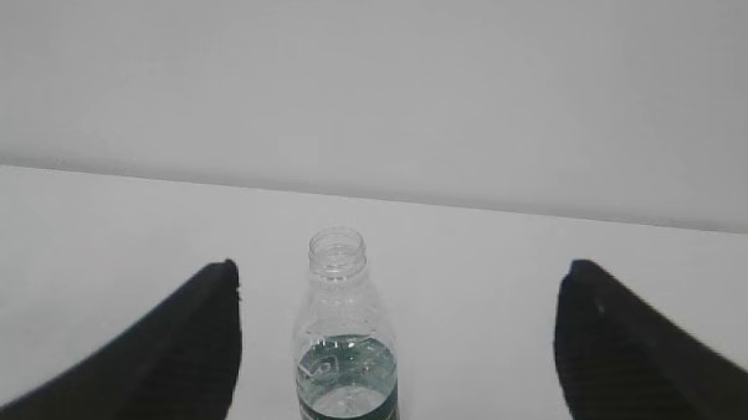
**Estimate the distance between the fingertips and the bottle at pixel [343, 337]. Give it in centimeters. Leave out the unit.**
21.5

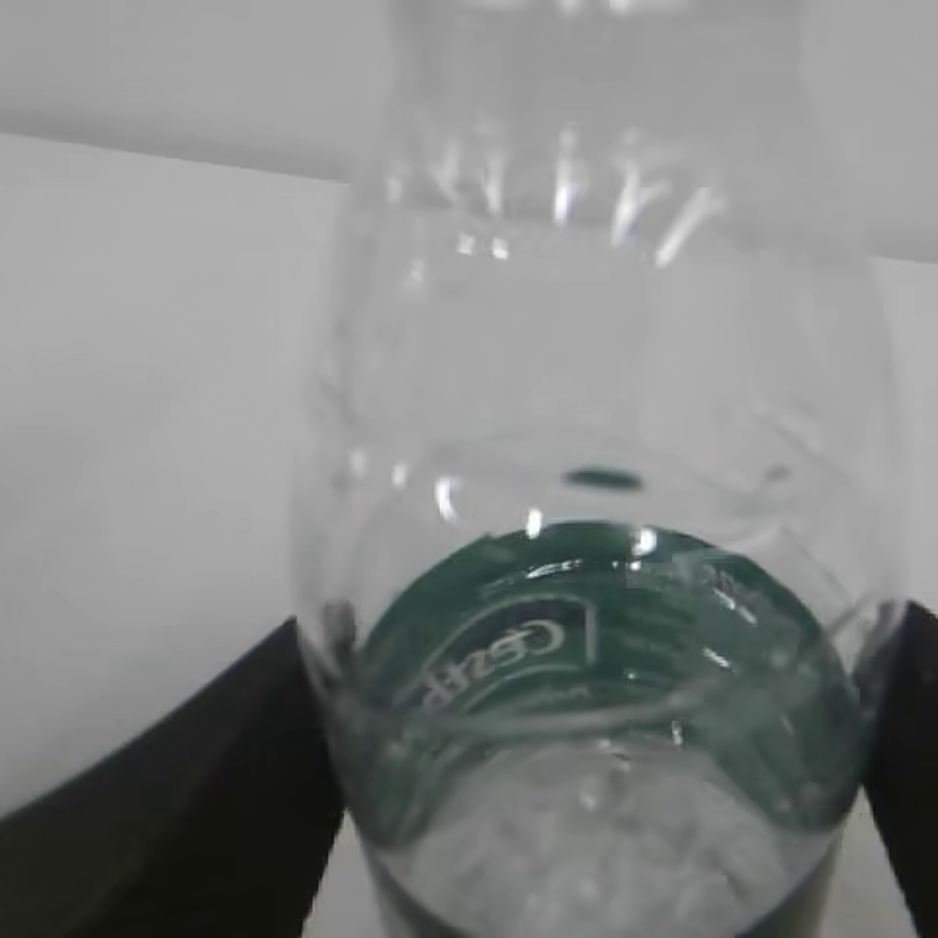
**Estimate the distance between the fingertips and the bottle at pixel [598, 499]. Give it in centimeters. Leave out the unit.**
15.1

